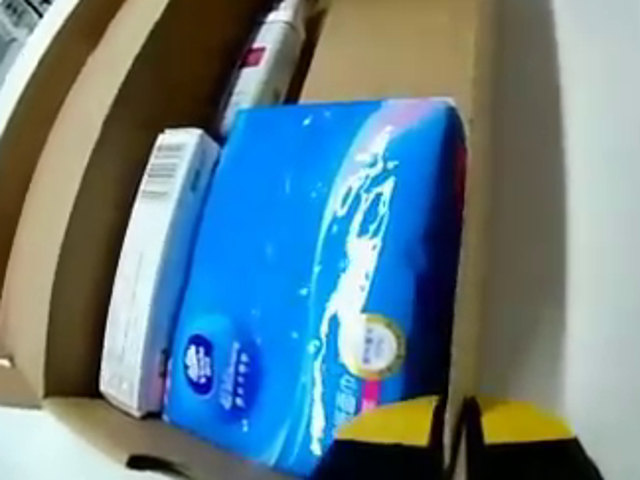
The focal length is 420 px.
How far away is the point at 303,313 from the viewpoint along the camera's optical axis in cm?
13.0

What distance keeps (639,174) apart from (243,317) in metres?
0.179

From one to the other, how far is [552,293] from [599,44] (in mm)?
146

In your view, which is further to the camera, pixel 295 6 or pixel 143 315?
pixel 295 6

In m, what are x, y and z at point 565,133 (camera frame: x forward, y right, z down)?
(0.169, 0.115, -0.052)

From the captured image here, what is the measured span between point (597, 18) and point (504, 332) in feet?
0.626

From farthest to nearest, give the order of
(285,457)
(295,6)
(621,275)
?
(295,6) > (621,275) > (285,457)

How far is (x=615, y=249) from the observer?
14.5cm

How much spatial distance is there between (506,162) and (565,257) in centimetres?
5.3

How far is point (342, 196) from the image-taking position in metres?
0.137

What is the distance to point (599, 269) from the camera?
146 mm

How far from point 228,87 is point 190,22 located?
4.5cm

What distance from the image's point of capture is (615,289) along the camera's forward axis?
5.52 inches

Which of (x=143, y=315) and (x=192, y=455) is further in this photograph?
(x=143, y=315)

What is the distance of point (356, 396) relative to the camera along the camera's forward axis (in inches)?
4.59

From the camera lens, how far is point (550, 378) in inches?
5.63

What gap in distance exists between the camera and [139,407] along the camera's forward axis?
0.471 ft

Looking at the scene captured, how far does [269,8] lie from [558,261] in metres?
0.225

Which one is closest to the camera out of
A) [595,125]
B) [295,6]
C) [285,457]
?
[285,457]

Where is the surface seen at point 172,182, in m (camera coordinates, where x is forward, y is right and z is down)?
(0.166, -0.063, -0.022)

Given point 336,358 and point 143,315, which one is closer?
point 336,358

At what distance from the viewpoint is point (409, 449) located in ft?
0.259

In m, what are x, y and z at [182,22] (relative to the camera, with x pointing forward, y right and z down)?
(0.192, -0.080, -0.110)
